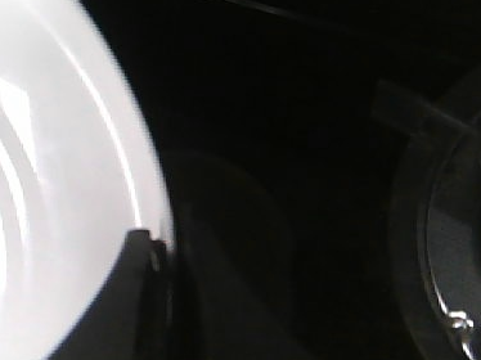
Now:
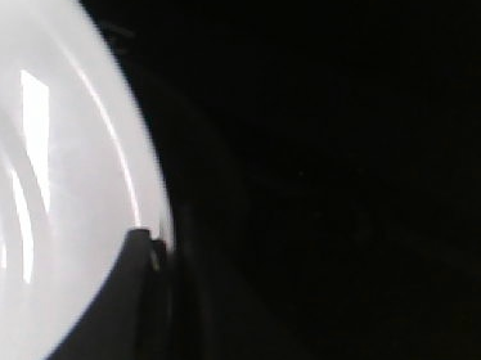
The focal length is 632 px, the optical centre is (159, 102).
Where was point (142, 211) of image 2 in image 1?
moved
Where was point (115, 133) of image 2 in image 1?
moved
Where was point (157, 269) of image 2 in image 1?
on the gripper
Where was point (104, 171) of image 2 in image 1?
moved
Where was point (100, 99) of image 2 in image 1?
moved
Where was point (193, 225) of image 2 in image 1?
on the gripper
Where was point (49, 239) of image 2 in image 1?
moved
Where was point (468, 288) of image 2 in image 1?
out of view
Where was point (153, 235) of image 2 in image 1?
on the gripper
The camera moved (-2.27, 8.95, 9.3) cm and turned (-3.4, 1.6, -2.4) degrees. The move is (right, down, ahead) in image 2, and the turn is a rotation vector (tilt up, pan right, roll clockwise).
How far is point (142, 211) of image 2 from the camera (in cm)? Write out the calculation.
Same point in image 1: it moved, so can't triangulate
Estimated depth ≈ 11.9 cm
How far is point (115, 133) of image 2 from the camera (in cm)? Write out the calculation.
Same point in image 1: it moved, so can't triangulate
Estimated depth ≈ 12.5 cm
